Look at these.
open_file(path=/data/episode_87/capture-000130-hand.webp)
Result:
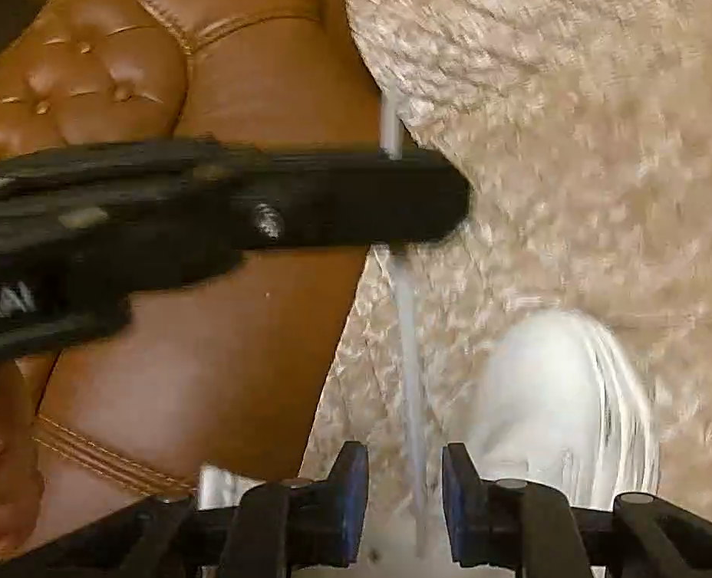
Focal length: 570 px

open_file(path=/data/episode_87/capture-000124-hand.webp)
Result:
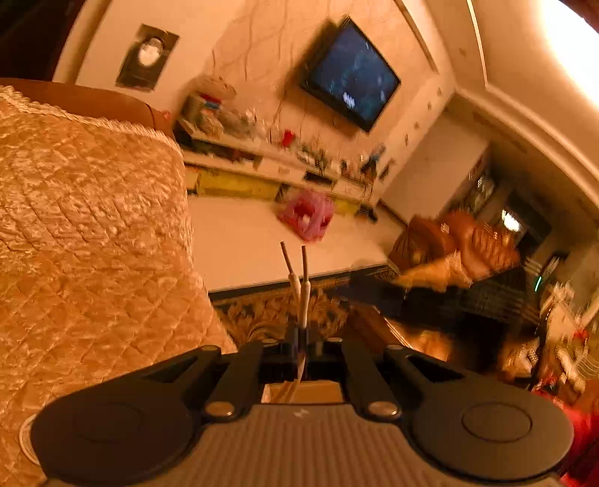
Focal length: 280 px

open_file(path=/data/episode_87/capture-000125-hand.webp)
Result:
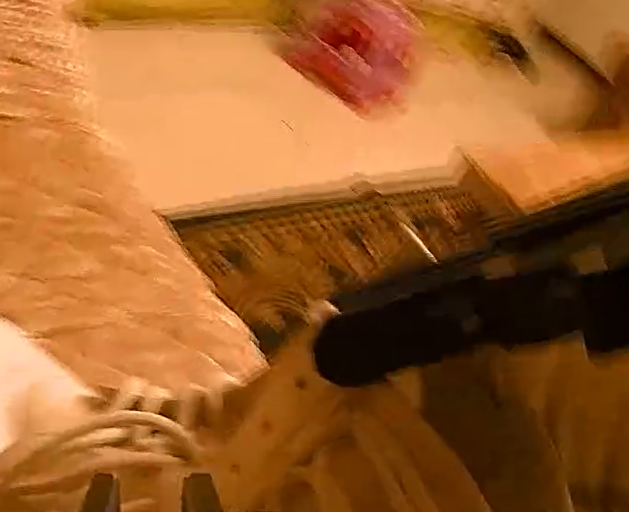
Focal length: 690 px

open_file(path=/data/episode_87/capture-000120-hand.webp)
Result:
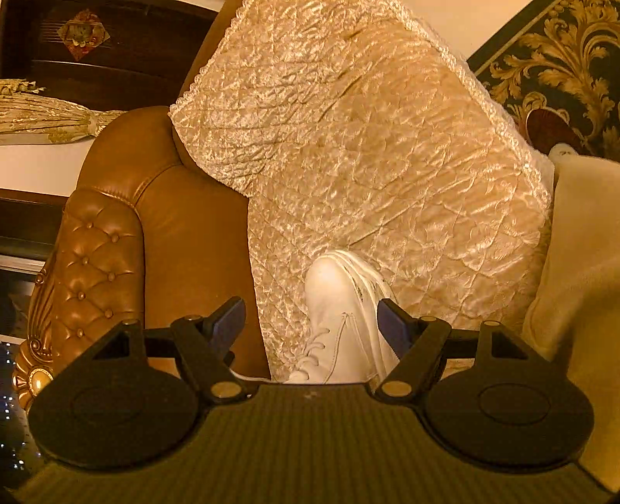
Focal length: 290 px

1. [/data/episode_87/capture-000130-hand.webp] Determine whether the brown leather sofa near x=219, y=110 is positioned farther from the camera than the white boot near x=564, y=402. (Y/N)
Y
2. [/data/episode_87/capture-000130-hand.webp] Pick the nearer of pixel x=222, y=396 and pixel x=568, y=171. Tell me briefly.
Pixel x=568, y=171 is in front.
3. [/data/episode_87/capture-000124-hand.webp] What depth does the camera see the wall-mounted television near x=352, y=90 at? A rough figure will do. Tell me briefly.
That's 1992mm.
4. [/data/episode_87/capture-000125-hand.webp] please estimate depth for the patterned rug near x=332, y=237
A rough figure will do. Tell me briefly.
Maybe 1306mm.
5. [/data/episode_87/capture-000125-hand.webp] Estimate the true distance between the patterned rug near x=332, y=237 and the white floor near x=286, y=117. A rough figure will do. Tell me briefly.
roughly 458mm
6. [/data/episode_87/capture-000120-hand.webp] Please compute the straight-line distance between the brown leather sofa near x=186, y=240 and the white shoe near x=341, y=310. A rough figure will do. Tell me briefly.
Approximately 465mm.
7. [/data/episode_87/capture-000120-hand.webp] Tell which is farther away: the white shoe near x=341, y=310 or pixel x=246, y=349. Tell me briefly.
The more distant is pixel x=246, y=349.
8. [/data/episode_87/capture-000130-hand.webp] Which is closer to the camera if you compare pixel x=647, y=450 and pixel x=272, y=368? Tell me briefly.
Going with pixel x=647, y=450.
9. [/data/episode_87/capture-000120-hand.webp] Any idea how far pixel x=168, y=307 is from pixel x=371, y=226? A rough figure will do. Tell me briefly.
That's roughly 470mm.
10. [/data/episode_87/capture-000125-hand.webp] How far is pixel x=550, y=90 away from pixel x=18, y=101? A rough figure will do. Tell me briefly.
That's roughly 3177mm.
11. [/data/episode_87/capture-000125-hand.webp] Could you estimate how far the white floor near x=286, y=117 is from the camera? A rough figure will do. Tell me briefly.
Somewhere near 1639mm.
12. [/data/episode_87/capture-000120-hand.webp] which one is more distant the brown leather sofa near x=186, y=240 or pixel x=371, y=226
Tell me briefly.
My answer is the brown leather sofa near x=186, y=240.
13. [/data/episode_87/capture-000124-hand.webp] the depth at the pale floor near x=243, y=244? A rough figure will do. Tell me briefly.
1483mm from the camera.
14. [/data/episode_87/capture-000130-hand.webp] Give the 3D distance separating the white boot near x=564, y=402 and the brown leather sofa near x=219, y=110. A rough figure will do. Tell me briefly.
The distance is about 529mm.
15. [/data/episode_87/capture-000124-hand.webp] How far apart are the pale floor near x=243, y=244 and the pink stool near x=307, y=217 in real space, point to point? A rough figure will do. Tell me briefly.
The distance is about 588mm.
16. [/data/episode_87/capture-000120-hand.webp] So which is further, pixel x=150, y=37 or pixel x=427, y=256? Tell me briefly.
That's pixel x=150, y=37.
